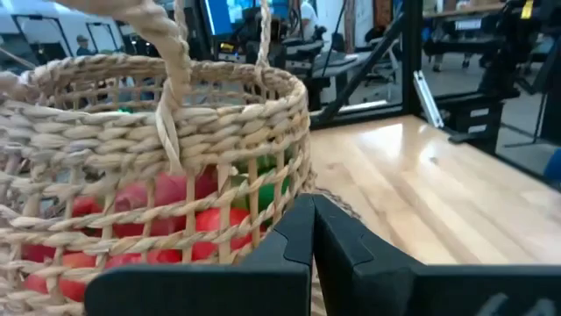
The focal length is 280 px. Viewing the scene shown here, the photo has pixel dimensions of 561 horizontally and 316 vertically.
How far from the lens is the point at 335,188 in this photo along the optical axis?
0.451m

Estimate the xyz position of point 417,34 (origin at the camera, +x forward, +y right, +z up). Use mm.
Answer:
(643, 308, 288)

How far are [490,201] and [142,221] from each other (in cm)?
40.0

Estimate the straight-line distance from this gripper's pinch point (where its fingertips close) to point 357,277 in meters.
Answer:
0.054

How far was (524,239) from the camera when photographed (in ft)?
0.971

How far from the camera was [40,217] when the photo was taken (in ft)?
0.560

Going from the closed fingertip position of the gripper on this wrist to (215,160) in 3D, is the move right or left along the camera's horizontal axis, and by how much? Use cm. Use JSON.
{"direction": "left", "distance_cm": 5.0}

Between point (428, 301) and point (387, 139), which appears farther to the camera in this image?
point (387, 139)

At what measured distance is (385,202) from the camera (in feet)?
1.298

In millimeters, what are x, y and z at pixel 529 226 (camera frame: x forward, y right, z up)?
(310, 273, -73)

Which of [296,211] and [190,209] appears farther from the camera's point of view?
[190,209]

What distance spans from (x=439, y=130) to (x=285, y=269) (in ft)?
2.163

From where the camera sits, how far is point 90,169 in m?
0.163

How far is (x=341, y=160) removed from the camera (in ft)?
1.770

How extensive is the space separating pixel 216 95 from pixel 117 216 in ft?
0.881

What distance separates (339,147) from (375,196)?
204 mm

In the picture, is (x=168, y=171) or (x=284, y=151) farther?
(x=284, y=151)

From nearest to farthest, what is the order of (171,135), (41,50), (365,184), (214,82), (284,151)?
1. (171,135)
2. (284,151)
3. (214,82)
4. (365,184)
5. (41,50)

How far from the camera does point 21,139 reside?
6.57 inches

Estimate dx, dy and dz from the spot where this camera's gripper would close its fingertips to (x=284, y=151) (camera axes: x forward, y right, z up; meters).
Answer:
(0.096, -0.009, 0.026)

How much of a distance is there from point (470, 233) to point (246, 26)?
515 mm

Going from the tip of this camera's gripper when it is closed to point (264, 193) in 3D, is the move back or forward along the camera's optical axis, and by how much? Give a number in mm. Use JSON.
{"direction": "forward", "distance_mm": 90}

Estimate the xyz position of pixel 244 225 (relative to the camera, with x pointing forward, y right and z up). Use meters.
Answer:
(0.186, -0.025, -0.042)

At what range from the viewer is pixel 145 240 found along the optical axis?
0.545 ft

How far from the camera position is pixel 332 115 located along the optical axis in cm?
72.2

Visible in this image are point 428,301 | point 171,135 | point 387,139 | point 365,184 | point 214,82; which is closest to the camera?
point 428,301

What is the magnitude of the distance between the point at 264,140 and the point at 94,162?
0.325 ft
